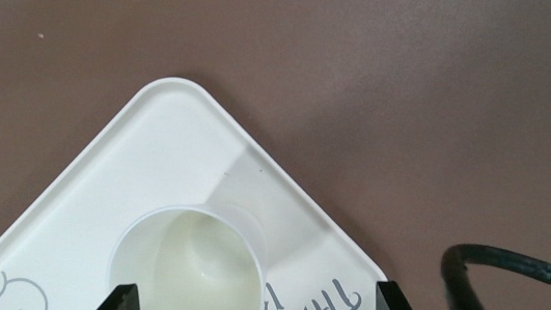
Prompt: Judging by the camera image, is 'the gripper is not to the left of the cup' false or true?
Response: True.

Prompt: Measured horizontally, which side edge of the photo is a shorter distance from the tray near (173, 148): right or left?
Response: Left.

